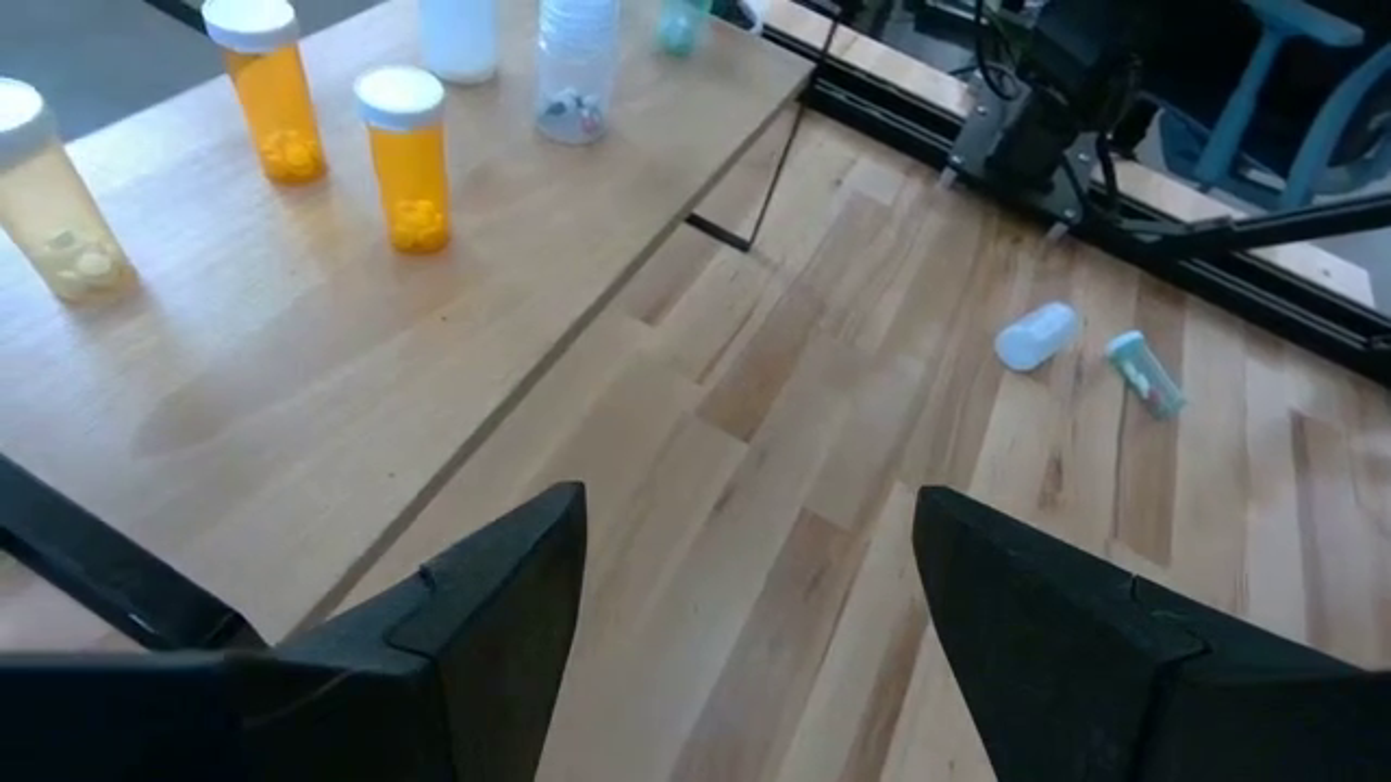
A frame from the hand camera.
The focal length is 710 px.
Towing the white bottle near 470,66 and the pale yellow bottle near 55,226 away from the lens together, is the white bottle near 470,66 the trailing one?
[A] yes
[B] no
[B]
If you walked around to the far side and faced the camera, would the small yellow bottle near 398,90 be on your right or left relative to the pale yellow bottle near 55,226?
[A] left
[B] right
[A]
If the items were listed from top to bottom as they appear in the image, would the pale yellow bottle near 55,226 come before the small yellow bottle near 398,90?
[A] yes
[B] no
[B]
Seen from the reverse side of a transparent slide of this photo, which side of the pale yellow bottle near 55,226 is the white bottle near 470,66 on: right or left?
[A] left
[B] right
[A]
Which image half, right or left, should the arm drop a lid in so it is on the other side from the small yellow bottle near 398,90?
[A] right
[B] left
[A]
